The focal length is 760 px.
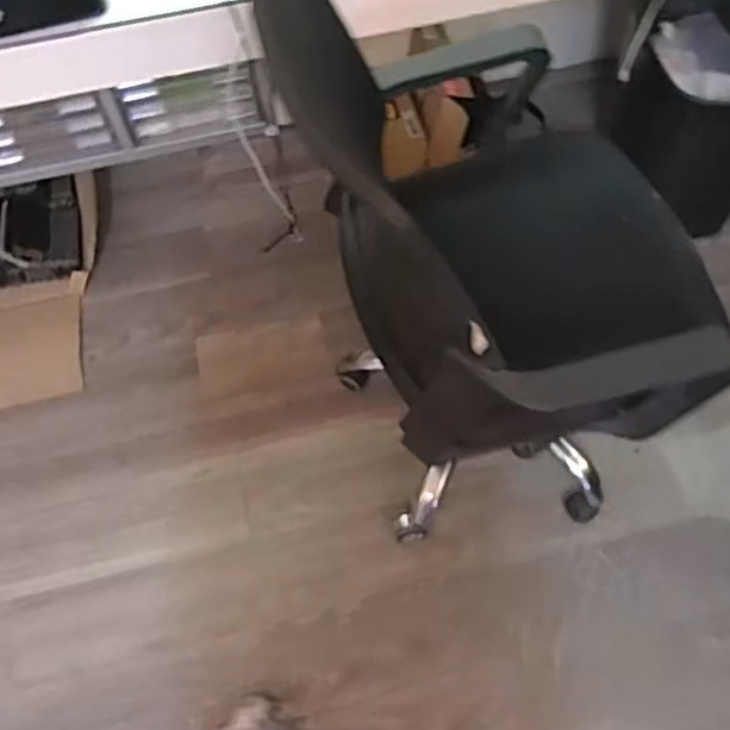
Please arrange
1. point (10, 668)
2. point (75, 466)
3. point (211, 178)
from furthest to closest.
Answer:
point (211, 178) > point (75, 466) > point (10, 668)

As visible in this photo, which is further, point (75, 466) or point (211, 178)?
point (211, 178)

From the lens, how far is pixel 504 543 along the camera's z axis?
4.771 feet

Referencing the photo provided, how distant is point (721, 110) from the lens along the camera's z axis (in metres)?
1.44

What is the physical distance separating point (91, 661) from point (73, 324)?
0.68m

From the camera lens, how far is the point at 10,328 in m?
1.66

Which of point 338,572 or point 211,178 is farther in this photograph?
point 211,178

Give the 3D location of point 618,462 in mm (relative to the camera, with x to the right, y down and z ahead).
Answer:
(477, 172, 1489)

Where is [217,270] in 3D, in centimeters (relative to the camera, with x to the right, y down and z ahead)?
(-32.9, -21.8, 167.5)

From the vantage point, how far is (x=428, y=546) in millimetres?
1455

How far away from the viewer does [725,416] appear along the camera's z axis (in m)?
1.54

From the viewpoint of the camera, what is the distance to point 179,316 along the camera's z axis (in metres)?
1.72

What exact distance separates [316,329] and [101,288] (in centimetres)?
56.7

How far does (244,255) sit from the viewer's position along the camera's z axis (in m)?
1.66

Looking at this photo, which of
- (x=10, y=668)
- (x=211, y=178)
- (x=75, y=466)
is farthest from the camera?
(x=211, y=178)

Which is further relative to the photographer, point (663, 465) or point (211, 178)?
point (211, 178)

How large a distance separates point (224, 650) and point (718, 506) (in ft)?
3.04

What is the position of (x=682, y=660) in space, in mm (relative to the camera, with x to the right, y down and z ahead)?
(524, 475, 1356)

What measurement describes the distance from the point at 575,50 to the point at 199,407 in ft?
4.12

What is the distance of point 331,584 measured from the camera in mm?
1424

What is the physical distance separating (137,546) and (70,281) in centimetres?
60.7

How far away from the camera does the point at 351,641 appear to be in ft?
4.58

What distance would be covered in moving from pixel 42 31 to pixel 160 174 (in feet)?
2.83
